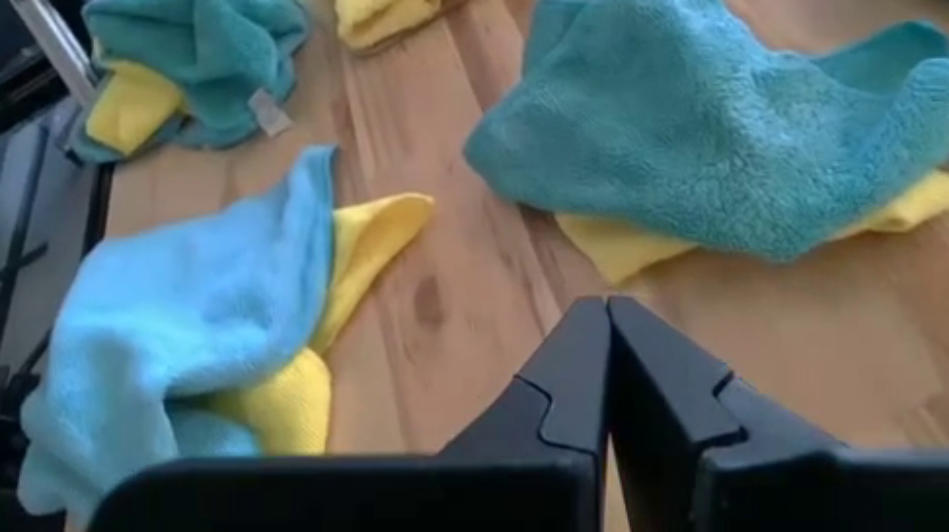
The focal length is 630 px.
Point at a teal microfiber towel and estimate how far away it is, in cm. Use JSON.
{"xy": [698, 135], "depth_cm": 27.2}
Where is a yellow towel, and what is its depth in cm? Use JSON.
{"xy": [624, 250], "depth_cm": 29.9}
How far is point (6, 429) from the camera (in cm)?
35.8
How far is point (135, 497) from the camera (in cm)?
3.4
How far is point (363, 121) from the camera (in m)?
0.440
